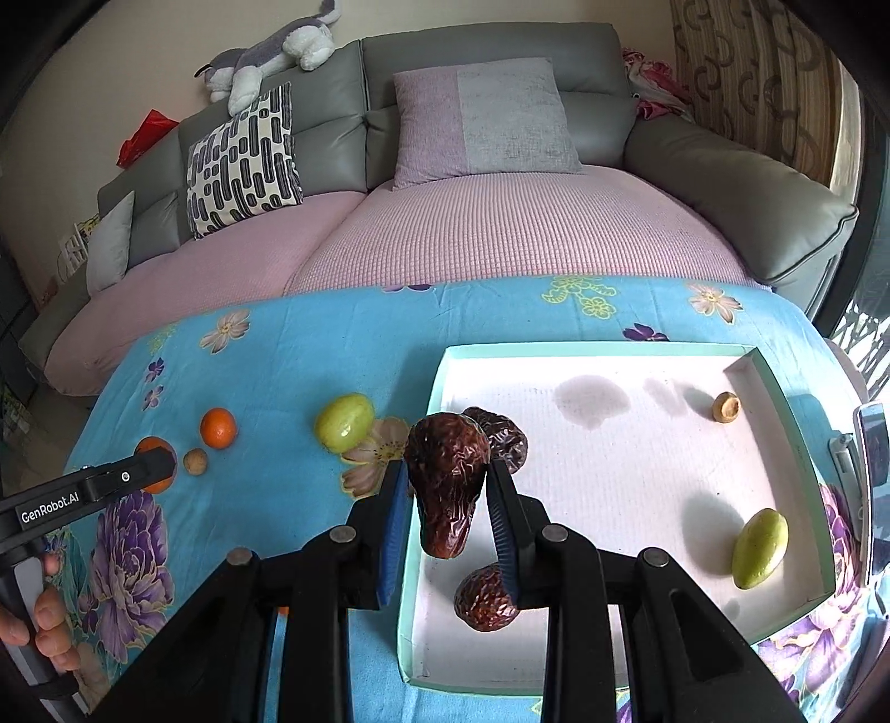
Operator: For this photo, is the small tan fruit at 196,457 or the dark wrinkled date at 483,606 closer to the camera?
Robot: Looks like the dark wrinkled date.
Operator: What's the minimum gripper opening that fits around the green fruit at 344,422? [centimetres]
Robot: The green fruit at 344,422: about 4.9 cm.
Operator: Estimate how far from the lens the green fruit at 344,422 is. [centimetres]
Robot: Around 23.8 cm.
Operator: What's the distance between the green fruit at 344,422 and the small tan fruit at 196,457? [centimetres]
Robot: Around 16.0 cm.
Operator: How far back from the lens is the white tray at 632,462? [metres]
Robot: Close to 0.205 m.
